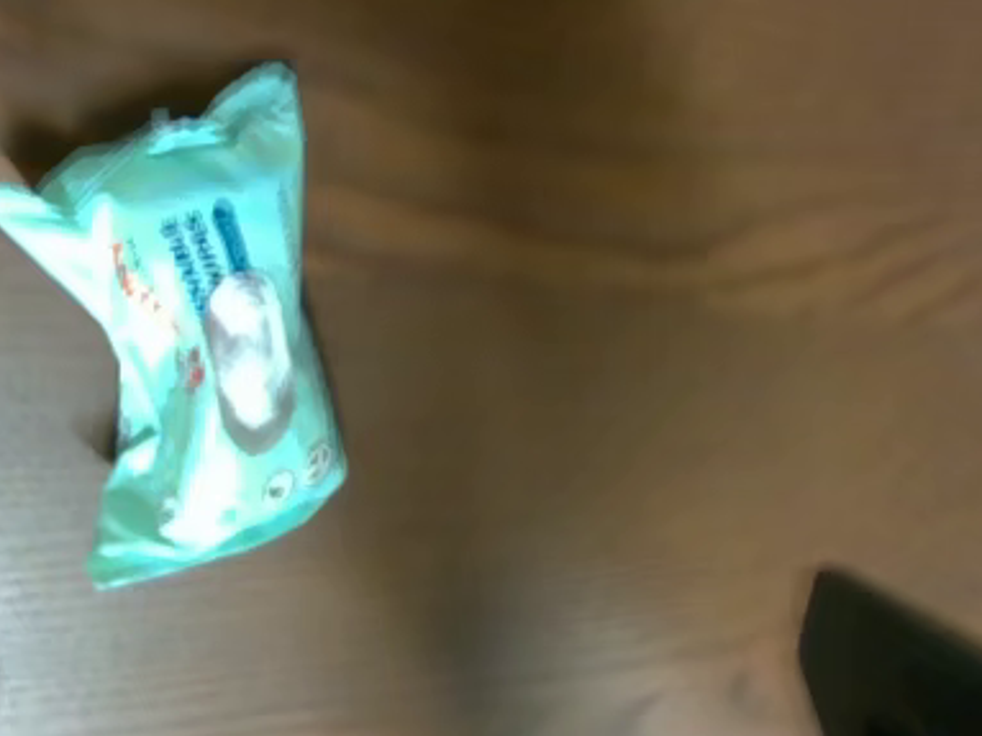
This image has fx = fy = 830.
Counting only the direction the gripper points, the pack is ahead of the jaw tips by 10.4 cm.
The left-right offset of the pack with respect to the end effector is 3.9 cm left.
